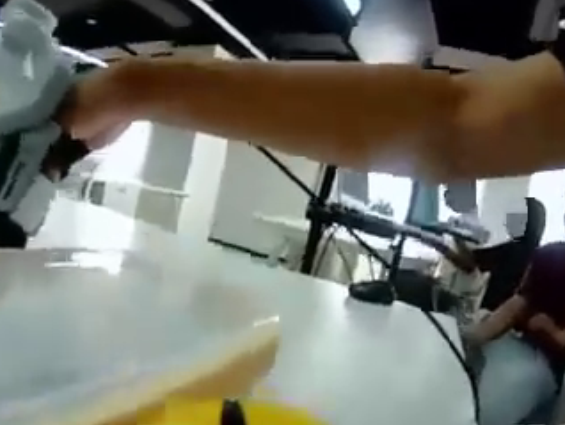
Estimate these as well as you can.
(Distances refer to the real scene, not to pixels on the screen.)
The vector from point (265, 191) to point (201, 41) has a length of 87.9 inches.
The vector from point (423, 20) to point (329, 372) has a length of 40.9 inches.
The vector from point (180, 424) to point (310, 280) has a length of 25.5 inches.
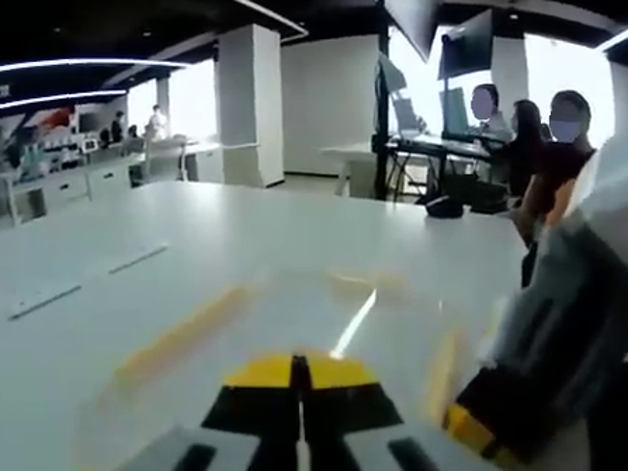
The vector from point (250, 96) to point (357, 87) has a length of 68.0 inches.
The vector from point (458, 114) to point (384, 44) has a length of 30.8 inches.
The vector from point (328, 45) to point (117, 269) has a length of 201.9 inches.
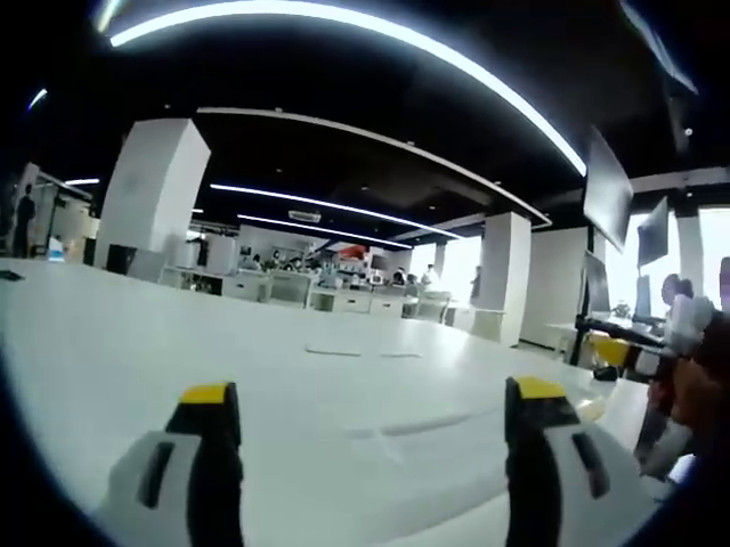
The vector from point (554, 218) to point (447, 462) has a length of 225.3 inches.
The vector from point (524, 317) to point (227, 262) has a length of 213.7 inches.
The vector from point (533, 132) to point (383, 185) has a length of 111.1 inches.
